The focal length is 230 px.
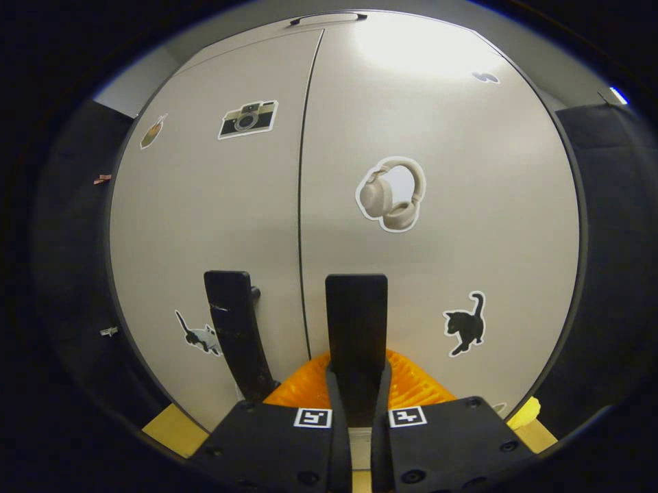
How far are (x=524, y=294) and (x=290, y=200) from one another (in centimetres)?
19.7

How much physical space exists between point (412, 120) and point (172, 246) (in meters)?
0.23

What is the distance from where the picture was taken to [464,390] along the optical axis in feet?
0.42

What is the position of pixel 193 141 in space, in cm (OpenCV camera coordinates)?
(-13.1, -11.1, 15.5)

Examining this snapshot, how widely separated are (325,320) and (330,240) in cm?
6.1

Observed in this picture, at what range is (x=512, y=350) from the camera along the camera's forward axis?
0.12 metres

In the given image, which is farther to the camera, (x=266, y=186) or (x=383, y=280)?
(x=266, y=186)

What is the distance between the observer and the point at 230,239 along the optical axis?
0.15m

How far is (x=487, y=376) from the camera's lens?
124 millimetres

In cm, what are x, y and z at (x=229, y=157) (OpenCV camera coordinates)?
(-8.1, -8.0, 14.9)

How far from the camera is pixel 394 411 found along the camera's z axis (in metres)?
0.06

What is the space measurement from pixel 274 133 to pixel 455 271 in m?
0.17

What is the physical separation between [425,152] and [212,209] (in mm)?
164

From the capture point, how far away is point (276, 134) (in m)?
0.14

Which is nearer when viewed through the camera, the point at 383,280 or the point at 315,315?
the point at 383,280

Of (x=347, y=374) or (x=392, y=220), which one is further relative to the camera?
(x=392, y=220)

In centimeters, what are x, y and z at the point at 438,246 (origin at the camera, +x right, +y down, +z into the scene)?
(7.0, -0.1, 12.9)

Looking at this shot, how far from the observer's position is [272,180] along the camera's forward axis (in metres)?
0.14

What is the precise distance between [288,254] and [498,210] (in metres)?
0.15

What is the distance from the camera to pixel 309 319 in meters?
0.14

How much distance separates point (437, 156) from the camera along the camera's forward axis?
12.7 cm
